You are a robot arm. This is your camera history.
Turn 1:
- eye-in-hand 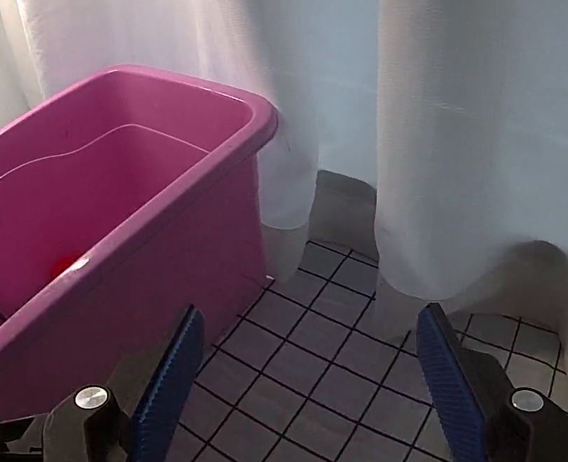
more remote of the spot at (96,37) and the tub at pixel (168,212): spot at (96,37)
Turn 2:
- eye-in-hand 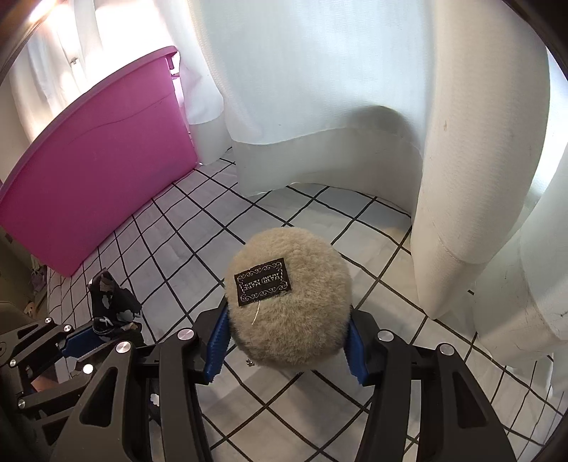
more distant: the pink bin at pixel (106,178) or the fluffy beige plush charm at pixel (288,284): pink bin
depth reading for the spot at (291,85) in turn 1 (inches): 11.4
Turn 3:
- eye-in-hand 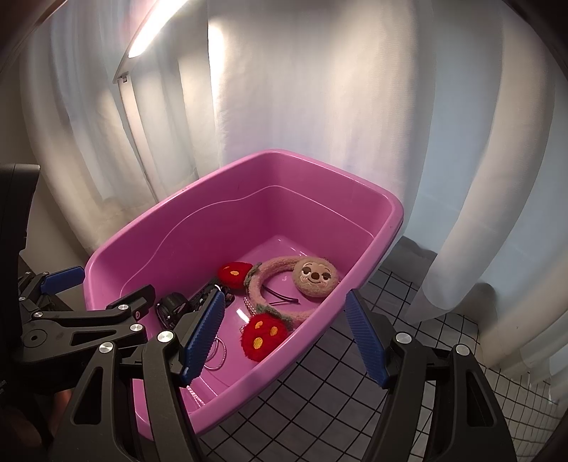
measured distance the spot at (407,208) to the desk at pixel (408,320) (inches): 7.8
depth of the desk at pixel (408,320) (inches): 12.3
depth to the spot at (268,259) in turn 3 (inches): 16.4
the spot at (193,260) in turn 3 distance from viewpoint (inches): 13.0
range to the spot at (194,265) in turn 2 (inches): 7.3
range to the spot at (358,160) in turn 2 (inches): 7.4
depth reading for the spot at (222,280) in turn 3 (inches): 14.1
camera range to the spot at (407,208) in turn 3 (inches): 9.5
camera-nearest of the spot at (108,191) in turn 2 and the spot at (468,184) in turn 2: spot at (468,184) in turn 2
